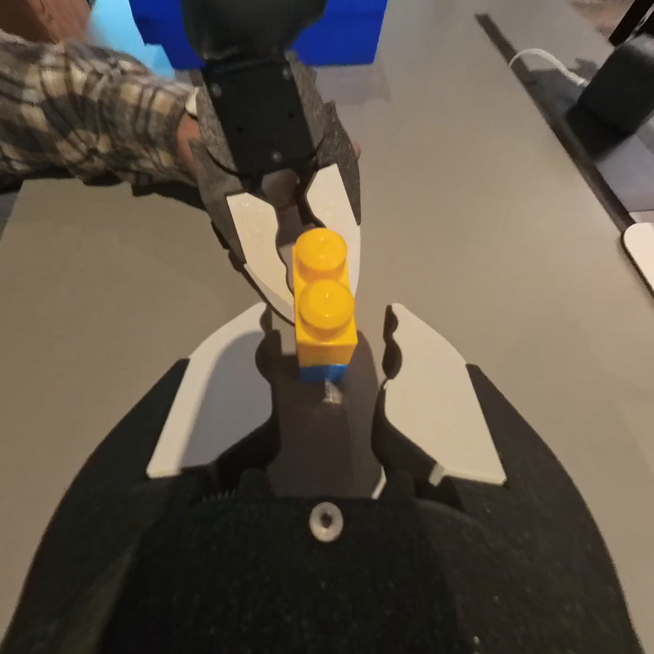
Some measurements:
For this image, determine the depth of the blue block at (321, 373).
A. 0.097 m
B. 0.356 m
C. 0.186 m
-> C
For this image, determine the depth of the surface at (632, 512).
A. 0.114 m
B. 0.181 m
-> B
For this image, determine the depth of the surface at (336, 458).
A. 0.323 m
B. 0.191 m
-> B
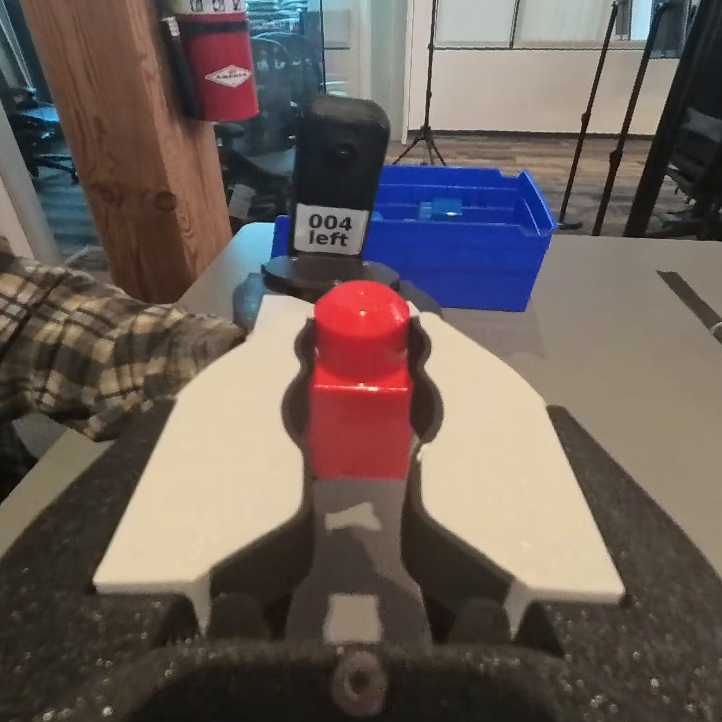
For this image, determine the depth of the surface at (572, 102).
A. 4.576 m
B. 2.398 m
-> A
For this image, determine the depth of the blue plastic bin at (465, 241).
A. 0.478 m
B. 0.226 m
-> A
For this image, determine the depth of the surface at (273, 209).
A. 5.751 m
B. 8.607 m
C. 2.567 m
D. 3.842 m
-> C
